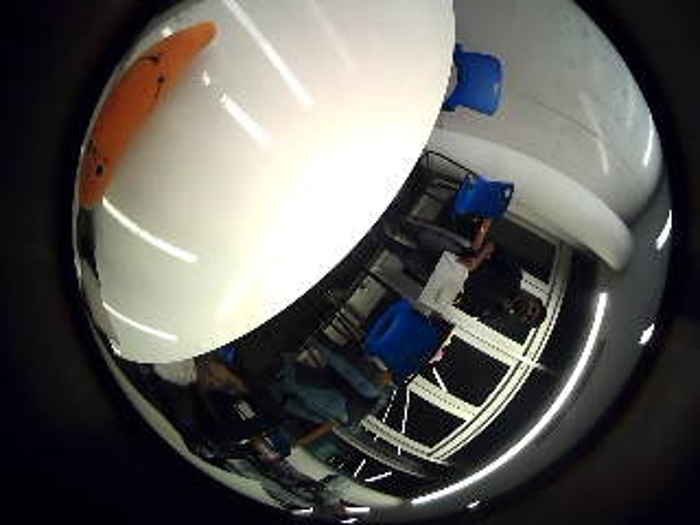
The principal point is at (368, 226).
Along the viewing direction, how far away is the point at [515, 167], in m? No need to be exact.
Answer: About 1.14 m.
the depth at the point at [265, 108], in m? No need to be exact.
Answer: About 0.11 m.
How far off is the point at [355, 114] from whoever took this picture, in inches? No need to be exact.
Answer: About 7 in.
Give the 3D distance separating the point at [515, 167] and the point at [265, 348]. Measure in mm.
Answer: About 3019 mm.
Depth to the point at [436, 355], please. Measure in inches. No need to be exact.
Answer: About 41 in.
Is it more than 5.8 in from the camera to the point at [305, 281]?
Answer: Yes.
